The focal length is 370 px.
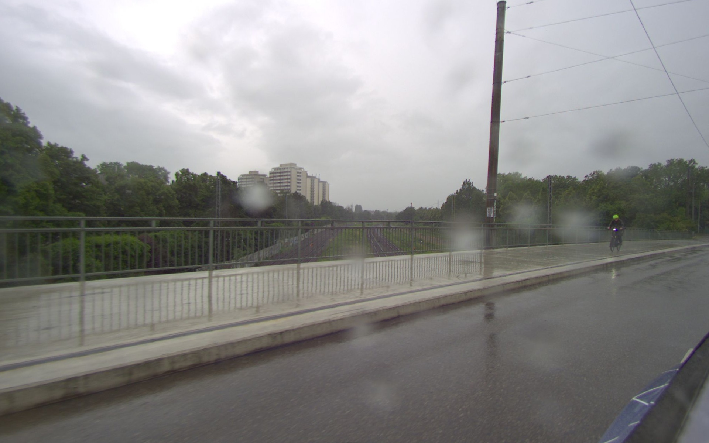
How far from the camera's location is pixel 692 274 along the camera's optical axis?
437 inches

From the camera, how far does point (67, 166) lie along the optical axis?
143ft

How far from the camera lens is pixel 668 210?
200 ft

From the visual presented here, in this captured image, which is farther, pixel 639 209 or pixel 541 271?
pixel 639 209

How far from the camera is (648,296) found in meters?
7.45

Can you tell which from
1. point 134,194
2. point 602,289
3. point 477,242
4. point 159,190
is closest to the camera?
point 602,289

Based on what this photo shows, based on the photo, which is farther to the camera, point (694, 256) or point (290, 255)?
point (694, 256)

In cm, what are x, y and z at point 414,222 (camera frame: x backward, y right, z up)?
(-1318, 231, -18)

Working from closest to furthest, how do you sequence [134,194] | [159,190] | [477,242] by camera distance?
[477,242] → [134,194] → [159,190]

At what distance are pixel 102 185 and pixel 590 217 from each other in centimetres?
8112

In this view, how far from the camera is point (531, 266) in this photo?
10612mm

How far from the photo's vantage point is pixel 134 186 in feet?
178

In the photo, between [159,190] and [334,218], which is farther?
[159,190]

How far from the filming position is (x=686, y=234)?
2020 inches

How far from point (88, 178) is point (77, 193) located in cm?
284

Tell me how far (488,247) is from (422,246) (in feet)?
18.1

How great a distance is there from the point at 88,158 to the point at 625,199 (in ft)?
280

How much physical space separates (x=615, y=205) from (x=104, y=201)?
78.9 m

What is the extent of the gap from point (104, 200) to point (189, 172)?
27791 mm

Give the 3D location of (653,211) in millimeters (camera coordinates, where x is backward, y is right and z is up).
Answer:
(-62101, 51356, 900)

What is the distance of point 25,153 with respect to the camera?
107ft

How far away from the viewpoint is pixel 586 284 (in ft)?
29.3

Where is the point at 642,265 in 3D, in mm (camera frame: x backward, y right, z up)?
(-13131, 10487, -1669)
